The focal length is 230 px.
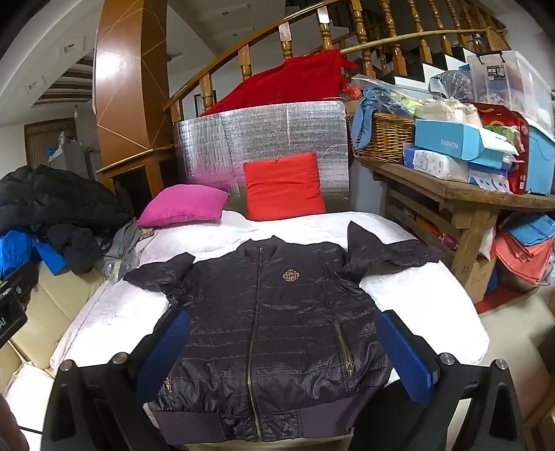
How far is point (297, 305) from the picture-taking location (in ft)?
1.397

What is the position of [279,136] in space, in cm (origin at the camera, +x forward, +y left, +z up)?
(118.4, -1.2, 49.5)

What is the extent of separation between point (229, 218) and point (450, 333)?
0.902 metres

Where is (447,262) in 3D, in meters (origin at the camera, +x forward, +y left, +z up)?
(0.733, -0.708, -0.141)

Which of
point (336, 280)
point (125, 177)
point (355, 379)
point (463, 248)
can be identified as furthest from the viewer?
point (125, 177)

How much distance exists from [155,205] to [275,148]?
0.702 m

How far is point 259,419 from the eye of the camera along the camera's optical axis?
25.1cm

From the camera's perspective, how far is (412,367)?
0.224ft

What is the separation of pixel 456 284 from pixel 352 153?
0.934m

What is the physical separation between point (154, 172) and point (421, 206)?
1353 millimetres

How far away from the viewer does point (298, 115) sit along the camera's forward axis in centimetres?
112.6

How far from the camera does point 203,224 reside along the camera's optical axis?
2.998 feet

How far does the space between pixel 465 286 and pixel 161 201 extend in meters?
1.312

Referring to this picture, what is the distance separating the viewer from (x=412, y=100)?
69.8 cm

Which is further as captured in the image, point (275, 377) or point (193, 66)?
point (193, 66)

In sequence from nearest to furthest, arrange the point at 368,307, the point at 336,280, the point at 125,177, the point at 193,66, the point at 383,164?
the point at 368,307, the point at 336,280, the point at 383,164, the point at 125,177, the point at 193,66

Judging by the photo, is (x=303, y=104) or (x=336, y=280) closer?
(x=336, y=280)

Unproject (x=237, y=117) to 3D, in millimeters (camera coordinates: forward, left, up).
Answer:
(1133, 221, 598)

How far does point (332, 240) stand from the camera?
30.86 inches

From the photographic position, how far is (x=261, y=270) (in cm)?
57.3

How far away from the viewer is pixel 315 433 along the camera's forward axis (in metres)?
0.231

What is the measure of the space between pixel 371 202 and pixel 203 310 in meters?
1.190
